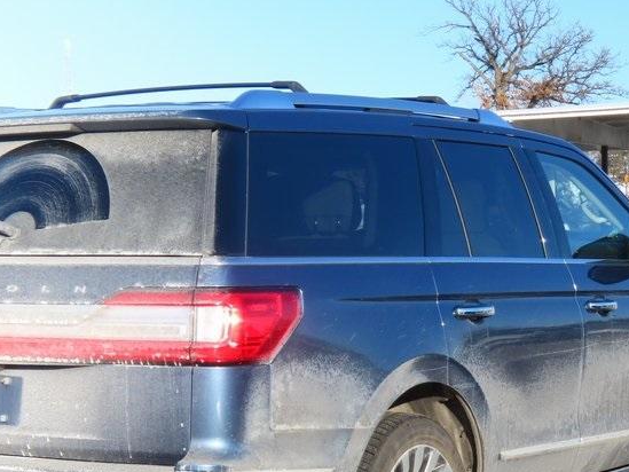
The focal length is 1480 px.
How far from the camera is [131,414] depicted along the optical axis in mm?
4743

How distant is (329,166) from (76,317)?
1.15m

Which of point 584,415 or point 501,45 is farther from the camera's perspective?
point 501,45

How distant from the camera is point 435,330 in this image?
18.0ft

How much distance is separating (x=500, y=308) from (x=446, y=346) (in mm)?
476

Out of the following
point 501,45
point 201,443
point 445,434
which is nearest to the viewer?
point 201,443

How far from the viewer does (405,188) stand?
5.75 m

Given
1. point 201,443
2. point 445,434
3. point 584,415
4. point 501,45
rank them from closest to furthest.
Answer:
1. point 201,443
2. point 445,434
3. point 584,415
4. point 501,45

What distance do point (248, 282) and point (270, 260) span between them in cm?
17

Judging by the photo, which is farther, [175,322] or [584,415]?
[584,415]

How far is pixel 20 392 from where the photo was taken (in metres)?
4.94

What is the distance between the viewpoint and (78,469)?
15.7 ft

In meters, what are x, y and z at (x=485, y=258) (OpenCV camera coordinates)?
(0.69, 0.09, 6.01)

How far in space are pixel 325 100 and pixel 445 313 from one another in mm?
929

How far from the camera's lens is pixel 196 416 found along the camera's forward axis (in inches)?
184

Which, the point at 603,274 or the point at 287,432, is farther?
the point at 603,274

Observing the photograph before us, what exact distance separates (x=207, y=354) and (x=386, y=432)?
34.4 inches

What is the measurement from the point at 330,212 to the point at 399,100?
39.0 inches

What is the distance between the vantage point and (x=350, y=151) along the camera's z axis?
555 centimetres

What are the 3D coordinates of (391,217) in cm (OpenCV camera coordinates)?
(29, -7, 562)

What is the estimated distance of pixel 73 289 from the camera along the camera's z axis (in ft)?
16.0

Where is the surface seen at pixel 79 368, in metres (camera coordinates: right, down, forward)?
(-0.77, 0.44, 4.84)

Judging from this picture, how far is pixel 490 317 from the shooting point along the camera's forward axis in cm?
584
